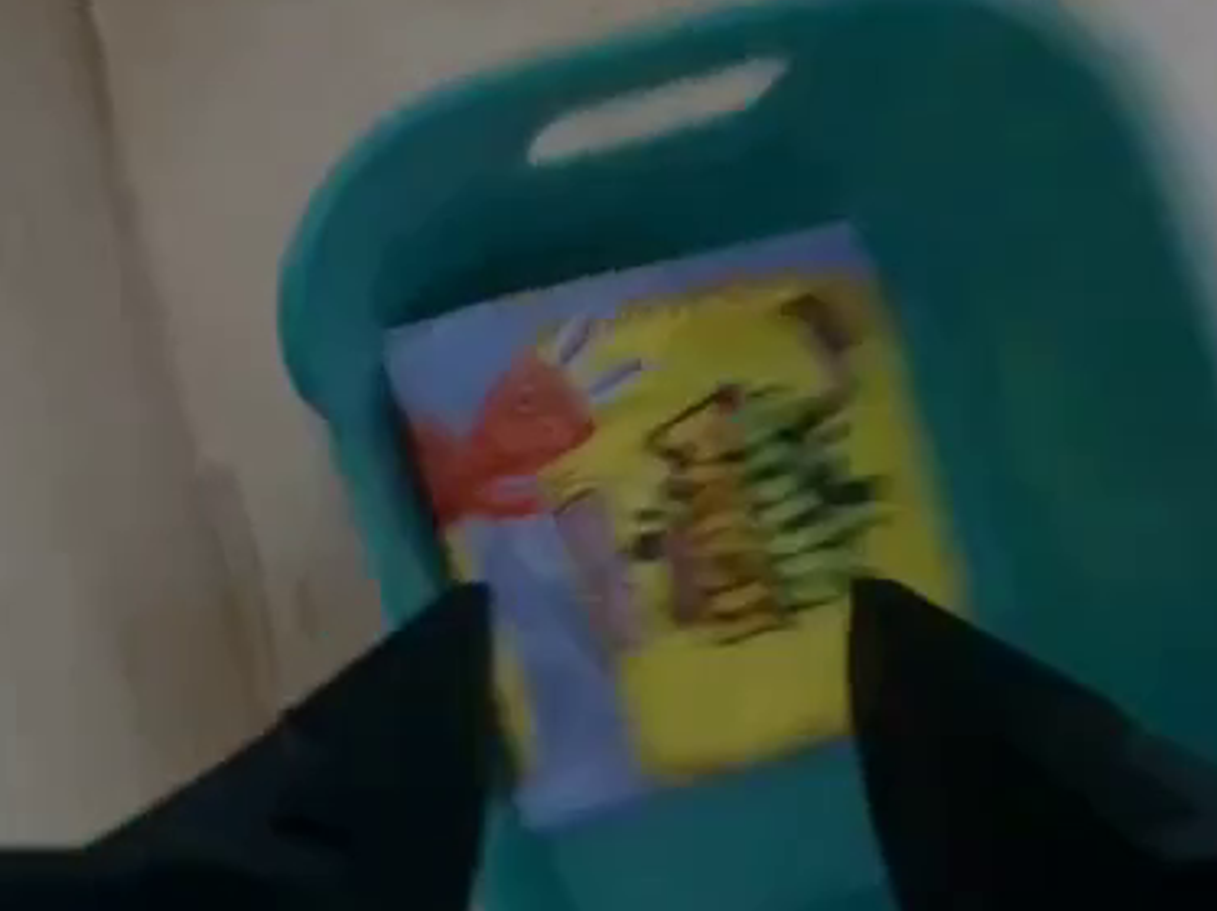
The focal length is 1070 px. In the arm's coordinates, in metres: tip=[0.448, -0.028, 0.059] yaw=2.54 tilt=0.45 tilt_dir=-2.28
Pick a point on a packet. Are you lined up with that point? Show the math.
Packet: pixel (684, 515)
Spot straight below the gripper: (607, 599)
Offset right in the image ≈ 0.010 m
Offset up in the image ≈ 0.012 m
Image right, in the arm's axes = (cos(yaw), sin(yaw)) = (cos(2.54), sin(2.54)) = (-0.824, 0.566)
Image up, in the arm's axes = (-sin(yaw), cos(yaw)) = (-0.566, -0.824)
Move = offset right · image right + offset up · image up = 0.010 · (-0.824, 0.566) + 0.012 · (-0.566, -0.824) = (-0.015, -0.004) m
Target = tip + move = (0.448, -0.028) + (-0.015, -0.004) = (0.433, -0.032) m
Length of the move = √((-0.015)² + (-0.004)²) = 0.016 m
Lined up (within 0.02 m)? 0.016 < 0.02, so yes
